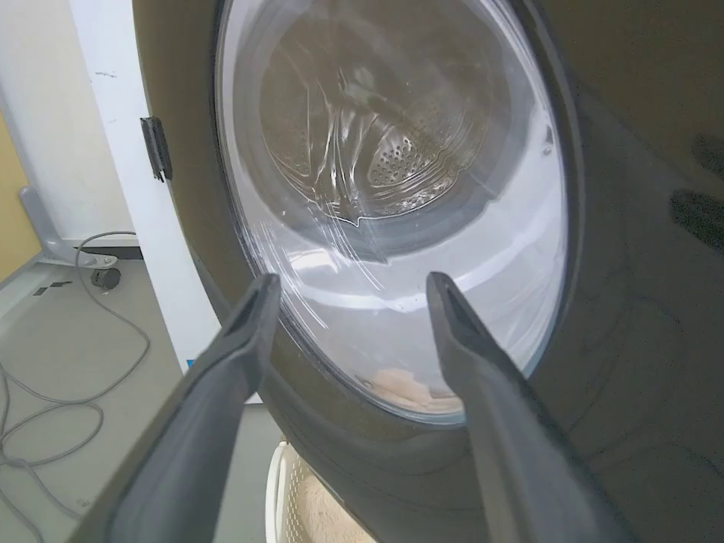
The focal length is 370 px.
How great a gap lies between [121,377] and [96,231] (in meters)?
0.505

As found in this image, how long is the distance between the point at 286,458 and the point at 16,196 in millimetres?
945

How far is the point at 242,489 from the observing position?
1.785 ft

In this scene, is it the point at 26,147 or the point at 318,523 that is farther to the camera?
the point at 26,147

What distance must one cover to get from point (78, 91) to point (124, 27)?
0.672 m

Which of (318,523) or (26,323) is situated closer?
(318,523)

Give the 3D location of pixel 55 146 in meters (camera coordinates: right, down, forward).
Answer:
(-0.756, -0.308, 0.865)

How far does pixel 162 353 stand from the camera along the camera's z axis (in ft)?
2.521

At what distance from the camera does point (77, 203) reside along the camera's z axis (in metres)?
0.951

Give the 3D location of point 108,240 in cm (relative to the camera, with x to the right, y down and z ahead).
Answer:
(-71.4, -8.6, 101.4)

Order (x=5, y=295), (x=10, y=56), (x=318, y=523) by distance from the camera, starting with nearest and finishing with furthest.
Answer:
1. (x=318, y=523)
2. (x=10, y=56)
3. (x=5, y=295)

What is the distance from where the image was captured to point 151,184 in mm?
408

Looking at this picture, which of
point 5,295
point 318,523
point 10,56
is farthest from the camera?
point 5,295

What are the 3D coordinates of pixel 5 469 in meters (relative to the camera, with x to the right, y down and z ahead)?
(-0.573, 0.319, 0.560)

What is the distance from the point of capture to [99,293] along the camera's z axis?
3.080 feet

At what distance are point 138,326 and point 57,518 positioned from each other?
1.335 feet

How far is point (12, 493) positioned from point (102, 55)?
0.647m

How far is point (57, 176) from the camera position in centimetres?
90.8

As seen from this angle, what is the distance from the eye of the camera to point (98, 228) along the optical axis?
0.998 meters

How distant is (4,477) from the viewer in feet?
1.808

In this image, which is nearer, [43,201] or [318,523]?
[318,523]

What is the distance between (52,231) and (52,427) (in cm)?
57.4

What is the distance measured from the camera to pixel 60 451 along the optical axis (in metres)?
0.590
